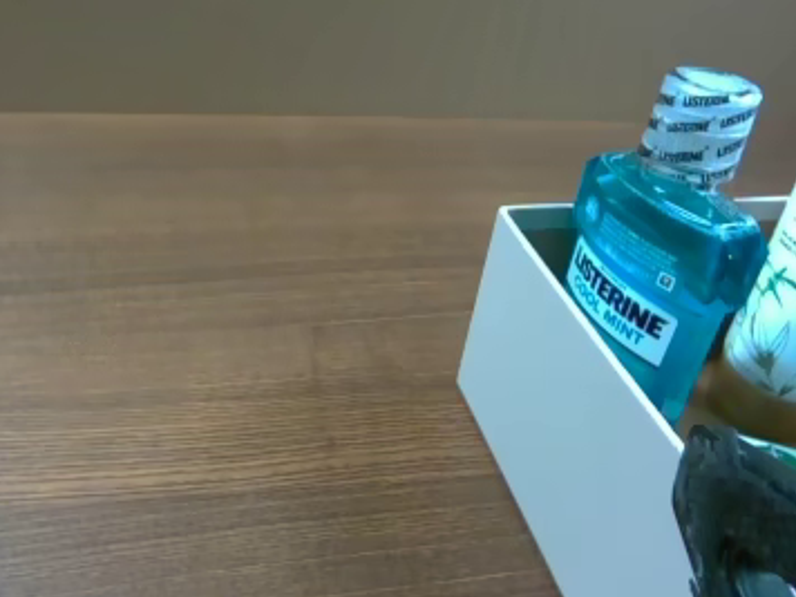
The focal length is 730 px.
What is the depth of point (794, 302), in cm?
31.2
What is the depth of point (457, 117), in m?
0.65
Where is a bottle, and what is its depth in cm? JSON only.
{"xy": [667, 260], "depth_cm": 25.5}
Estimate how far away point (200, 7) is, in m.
0.56
